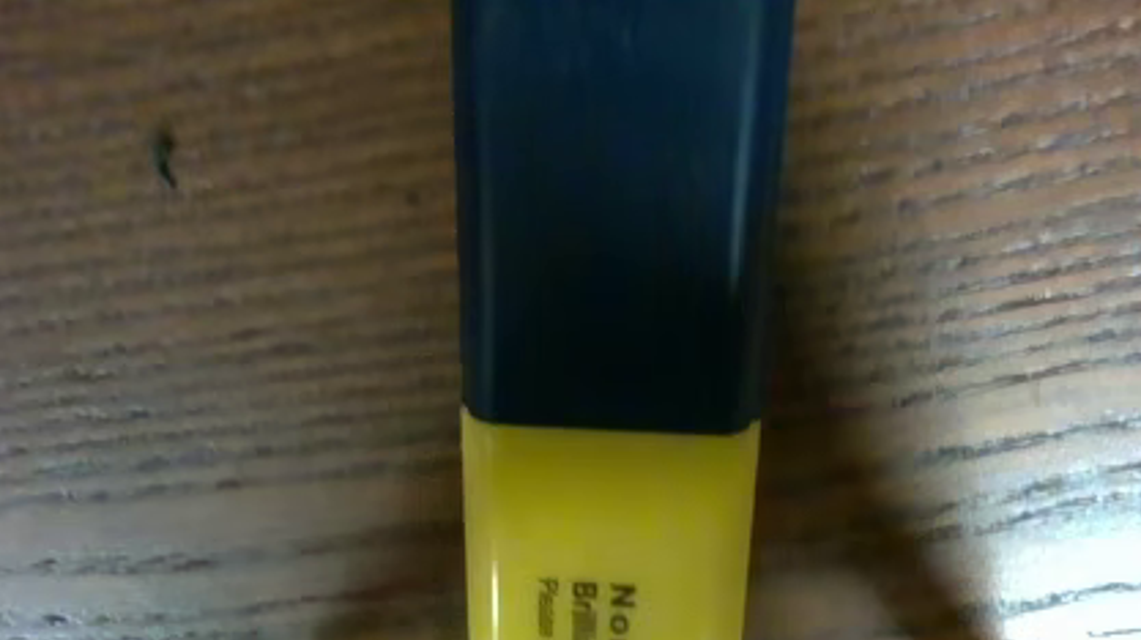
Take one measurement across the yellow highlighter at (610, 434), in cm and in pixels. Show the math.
Real span ≈ 2.3 cm
Edges: (463, 434), (756, 434)
Span in pixels = 756 - 463 = 293 px
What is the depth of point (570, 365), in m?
0.068
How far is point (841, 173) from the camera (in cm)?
8.1
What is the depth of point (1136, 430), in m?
0.087
